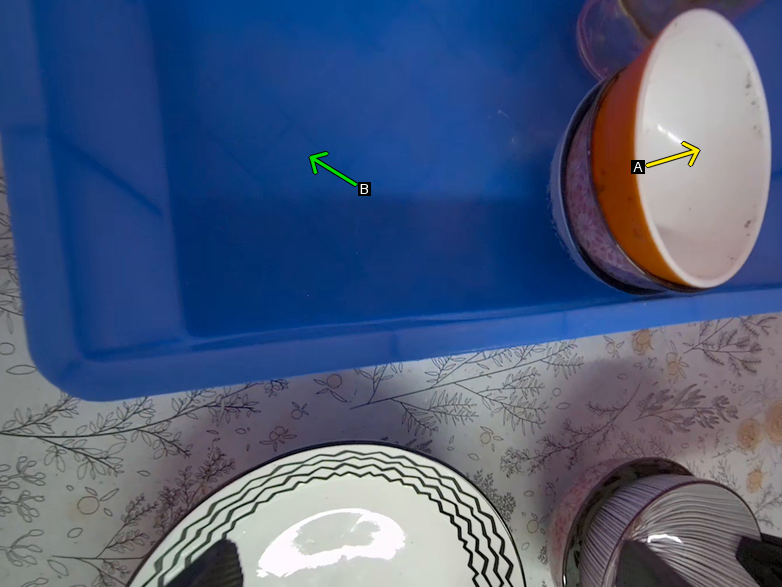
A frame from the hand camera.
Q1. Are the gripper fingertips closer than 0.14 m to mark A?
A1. No.

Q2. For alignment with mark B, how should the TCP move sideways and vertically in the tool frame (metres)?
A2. left by 0.066 / up by 0.075

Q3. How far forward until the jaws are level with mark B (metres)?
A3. 0.182

